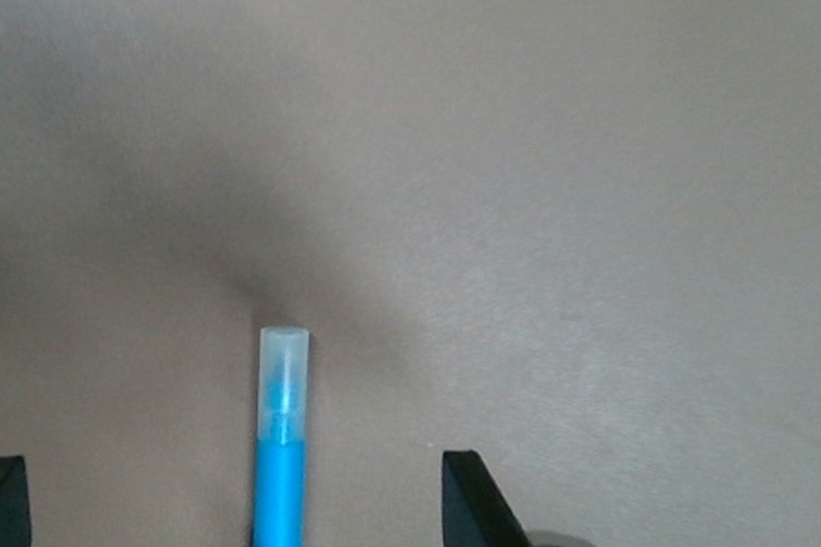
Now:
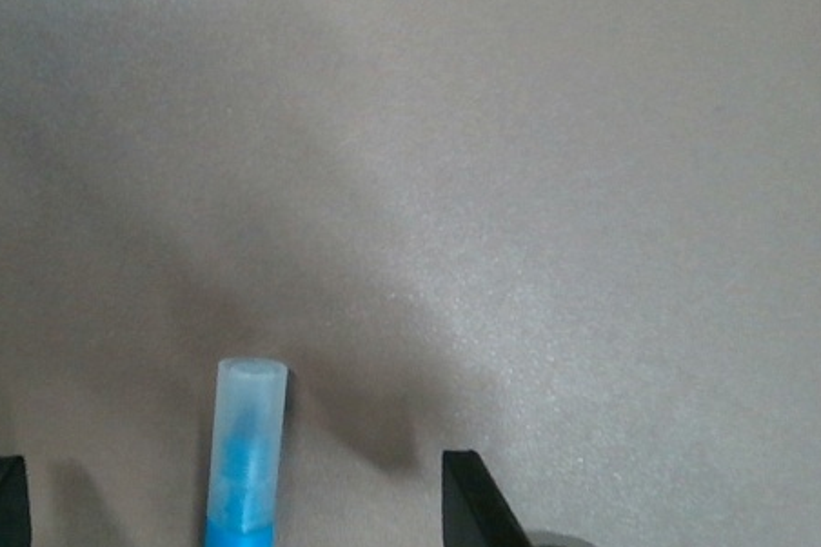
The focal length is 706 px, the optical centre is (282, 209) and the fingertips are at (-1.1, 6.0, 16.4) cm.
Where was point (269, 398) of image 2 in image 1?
[297, 352]
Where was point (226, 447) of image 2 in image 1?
[268, 387]
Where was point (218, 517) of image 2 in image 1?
[264, 435]
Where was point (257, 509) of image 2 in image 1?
[292, 428]
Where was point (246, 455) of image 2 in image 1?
[282, 391]
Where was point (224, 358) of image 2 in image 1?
[262, 325]
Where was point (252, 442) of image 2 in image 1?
[286, 383]
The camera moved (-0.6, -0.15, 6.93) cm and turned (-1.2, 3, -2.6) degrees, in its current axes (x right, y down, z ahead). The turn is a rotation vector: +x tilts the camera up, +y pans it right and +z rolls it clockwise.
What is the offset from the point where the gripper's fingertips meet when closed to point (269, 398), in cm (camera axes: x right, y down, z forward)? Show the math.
Match in image 1: (297, 352)
Lens distortion: small
Corrected for the turn = (297, 352) rotated by (1.2, -3, 2.6) degrees = (254, 336)
Disparity in y = 336 - 398 = -62 px
Pixels from centre = 336 - 209 = 127 px
Depth = (focal length × move down - pixels from centre × move ahead) / disparity = (706 × (-0.15) - 127 × 6.93) / (-62) = (-105.9 - 880.11) / (-62) = -986.01 / (-62) = 15.9 cm
Right of the camera = (x - centre x) × depth / focal length = (269 - 282) × 15.9 / 706 = -0.3 cm
Down from the camera = (y - centre y) × depth / focal length = (398 - 209) × 15.9 / 706 = 4.3 cm
Offset = (right, down, depth) - fingertips = (-0.3, 4.3, 15.9) - (-1.1, 6.0, 16.4) = (0.8, -1.7, -0.5) cm
Between the fingers? maybe
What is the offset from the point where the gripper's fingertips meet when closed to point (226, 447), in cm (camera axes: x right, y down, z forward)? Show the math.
Match in image 1: (268, 387)
Lens distortion: small
Corrected for the turn = (268, 387) rotated by (1.2, -3, 2.6) degrees = (223, 370)
Disparity in y = 370 - 447 = -77 px
Pixels from centre = 370 - 209 = 161 px
Depth = (focal length × move down - pixels from centre × move ahead) / disparity = (706 × (-0.15) - 161 × 6.93) / (-77) = (-105.9 - 1115.73) / (-77) = -1221.63 / (-77) = 15.9 cm
Right of the camera = (x - centre x) × depth / focal length = (226 - 282) × 15.9 / 706 = -1.3 cm
Down from the camera = (y - centre y) × depth / focal length = (447 - 209) × 15.9 / 706 = 5.4 cm
Offset = (right, down, depth) - fingertips = (-1.3, 5.4, 15.9) - (-1.1, 6.0, 16.4) = (-0.2, -0.6, -0.5) cm
Between the fingers? yes
